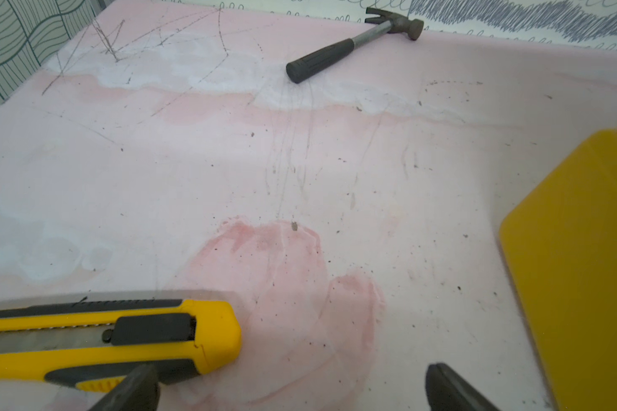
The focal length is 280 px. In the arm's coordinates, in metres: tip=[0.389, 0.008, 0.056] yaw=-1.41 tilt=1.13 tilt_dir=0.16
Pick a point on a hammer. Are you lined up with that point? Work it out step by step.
Hammer: pixel (392, 23)
Going straight down, the gripper lands at: (291, 400)
Offset right in the picture ≈ 0.114 m
Offset up in the picture ≈ 0.345 m
Picture right, in the arm's axes = (cos(yaw), sin(yaw)) = (cos(-1.41), sin(-1.41)) = (0.160, -0.987)
Picture up, in the arm's axes = (-sin(yaw), cos(yaw)) = (0.987, 0.160)
Move = offset right · picture right + offset up · picture up = 0.114 · (0.160, -0.987) + 0.345 · (0.987, 0.160) = (0.359, -0.057) m
New position = tip + move = (0.389, 0.008) + (0.359, -0.057) = (0.748, -0.049) m
Length of the move = √(0.359² + (-0.057)²) = 0.363 m
Lined up (within 0.02 m)? 0.363 ≥ 0.02, so no
